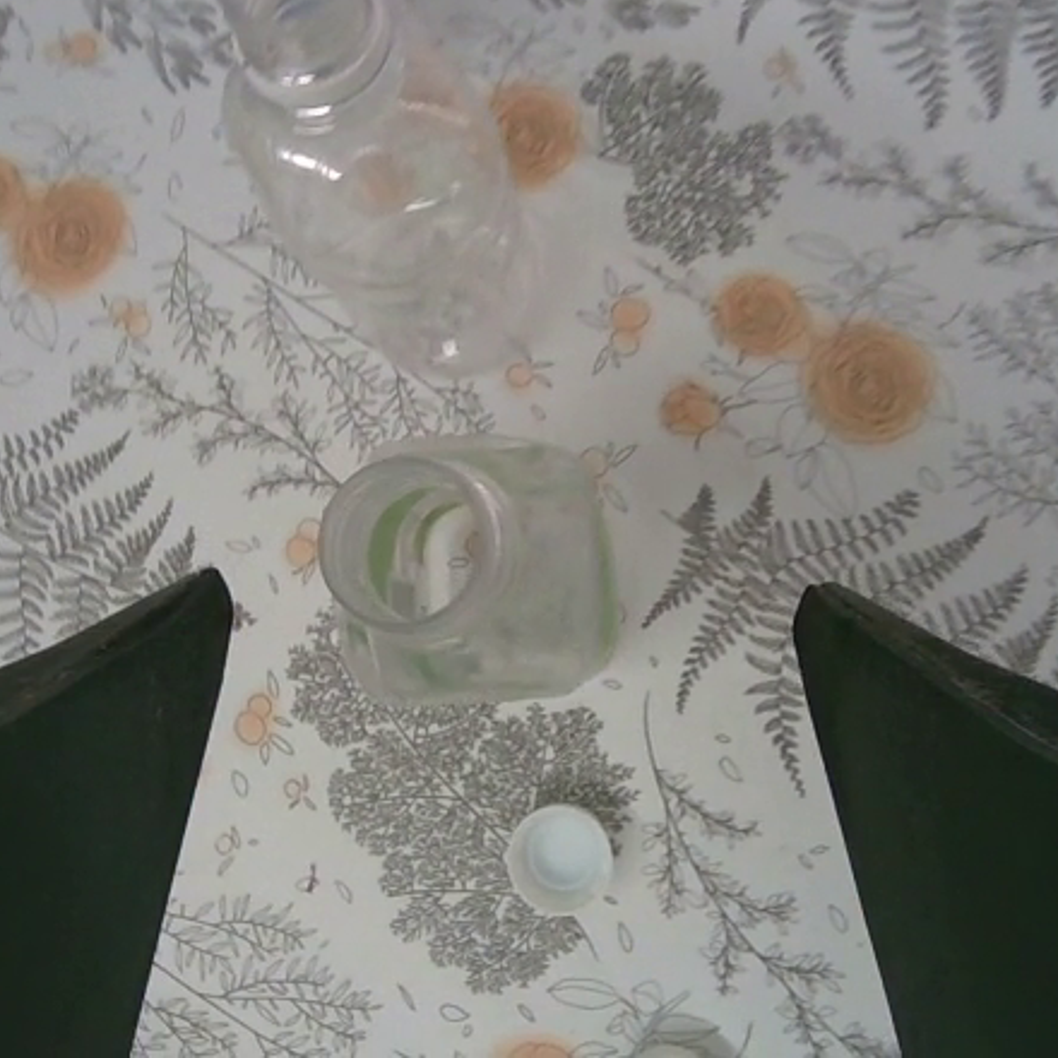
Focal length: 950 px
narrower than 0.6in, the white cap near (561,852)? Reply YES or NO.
NO

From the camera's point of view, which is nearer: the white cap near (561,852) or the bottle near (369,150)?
the bottle

